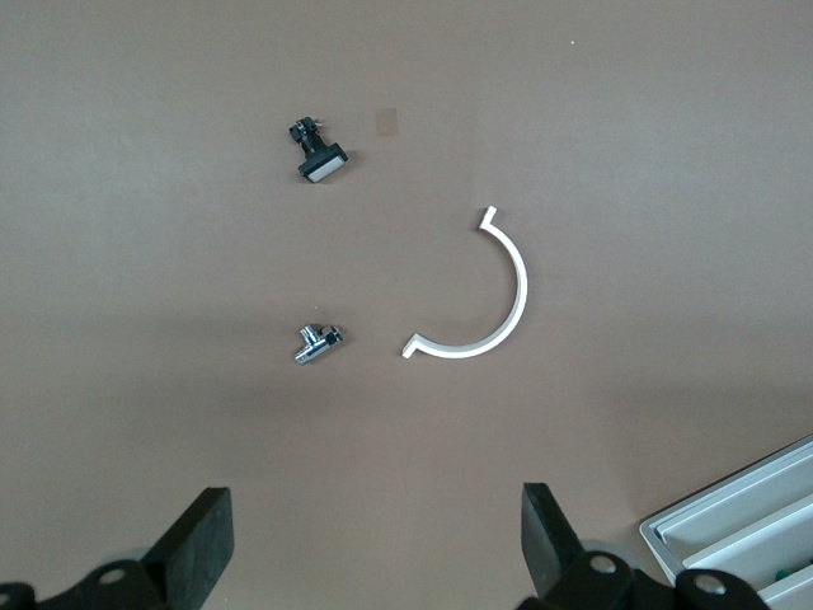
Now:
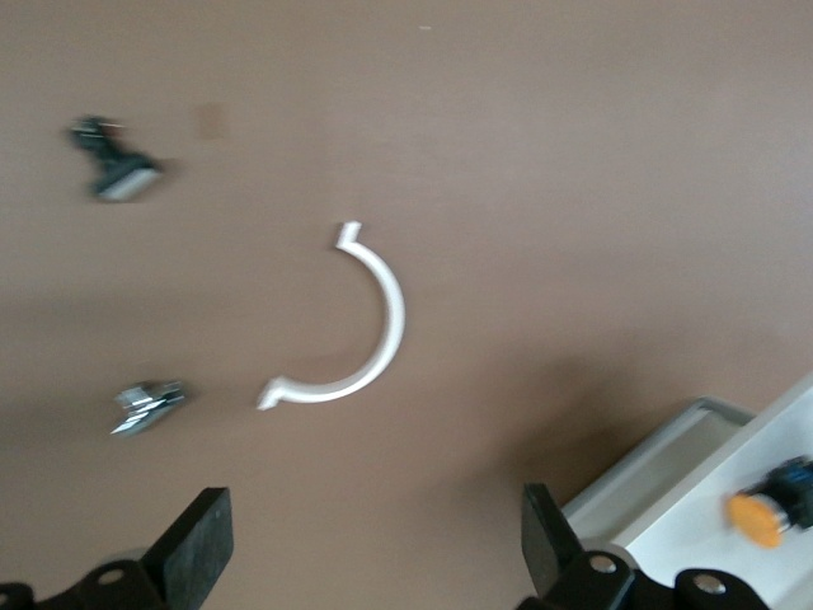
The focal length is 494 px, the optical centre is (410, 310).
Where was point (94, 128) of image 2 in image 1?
[301, 126]
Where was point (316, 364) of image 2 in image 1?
[449, 327]
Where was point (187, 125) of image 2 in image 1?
[369, 124]
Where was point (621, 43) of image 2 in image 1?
[777, 45]
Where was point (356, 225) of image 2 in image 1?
[494, 210]
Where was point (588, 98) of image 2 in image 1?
[733, 100]
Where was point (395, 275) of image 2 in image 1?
[524, 257]
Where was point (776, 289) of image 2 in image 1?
out of view
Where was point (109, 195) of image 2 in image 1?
[308, 177]
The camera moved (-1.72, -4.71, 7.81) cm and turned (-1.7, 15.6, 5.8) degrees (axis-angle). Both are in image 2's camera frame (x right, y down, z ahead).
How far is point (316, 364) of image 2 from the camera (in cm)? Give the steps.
Match in image 1: (449, 327)
Lens distortion: small
Without the rotation = (449, 327) rotated by (1.7, -15.6, -5.8) degrees = (314, 315)
Parallax in y = 315 - 364 = -49 px
Pixels from centre = 315 - 310 = 5 px
Depth = (focal length * move down - pixels from centre * move ahead) / parallax = (494 * (-4.71) - 5 * 7.81) / (-49) = (-2326.74 - 39.05) / (-49) = -2365.79 / (-49) = 48.3 cm
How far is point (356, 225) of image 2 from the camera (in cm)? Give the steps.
Match in image 1: (494, 210)
Lens distortion: small
Without the rotation = (494, 210) rotated by (1.7, -15.6, -5.8) degrees = (348, 194)
Parallax in y = 194 - 225 = -31 px
Pixels from centre = 194 - 310 = -116 px
Depth = (focal length * move down - pixels from centre * move ahead) / parallax = (494 * (-4.71) - (-116) * 7.81) / (-31) = (-2326.74 - (-905.96)) / (-31) = -1420.78 / (-31) = 45.8 cm
